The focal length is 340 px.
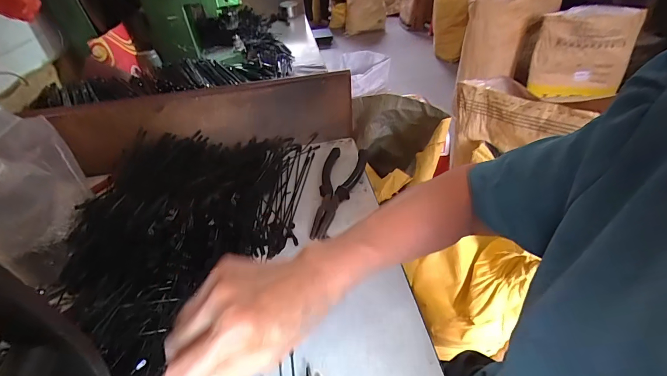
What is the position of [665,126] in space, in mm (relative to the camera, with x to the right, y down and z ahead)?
(187, -35, 187)

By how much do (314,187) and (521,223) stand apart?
287mm

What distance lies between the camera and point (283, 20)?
1305mm

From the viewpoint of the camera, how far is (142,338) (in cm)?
31.5

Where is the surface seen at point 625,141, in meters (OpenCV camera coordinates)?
(0.177, -0.028, 0.201)

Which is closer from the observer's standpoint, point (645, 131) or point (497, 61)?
point (645, 131)

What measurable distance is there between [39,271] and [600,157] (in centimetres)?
52.7

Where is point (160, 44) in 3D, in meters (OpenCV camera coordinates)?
(-0.455, -0.378, 0.889)

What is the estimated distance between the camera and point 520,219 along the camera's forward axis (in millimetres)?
284

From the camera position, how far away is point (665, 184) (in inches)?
7.01

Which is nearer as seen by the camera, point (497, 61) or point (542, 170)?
point (542, 170)

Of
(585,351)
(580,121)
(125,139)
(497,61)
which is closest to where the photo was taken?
(585,351)

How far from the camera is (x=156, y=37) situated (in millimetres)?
873

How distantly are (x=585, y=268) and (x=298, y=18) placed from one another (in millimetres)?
1370

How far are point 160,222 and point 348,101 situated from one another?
347 millimetres

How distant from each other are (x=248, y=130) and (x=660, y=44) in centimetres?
220.4

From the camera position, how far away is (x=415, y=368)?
0.964ft

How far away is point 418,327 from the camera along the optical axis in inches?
12.64

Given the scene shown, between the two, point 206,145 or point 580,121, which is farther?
point 580,121

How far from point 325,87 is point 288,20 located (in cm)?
99.6

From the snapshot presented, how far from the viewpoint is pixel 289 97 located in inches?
20.99

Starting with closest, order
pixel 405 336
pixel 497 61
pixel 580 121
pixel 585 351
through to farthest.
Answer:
pixel 585 351 → pixel 405 336 → pixel 580 121 → pixel 497 61

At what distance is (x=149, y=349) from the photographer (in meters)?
0.309
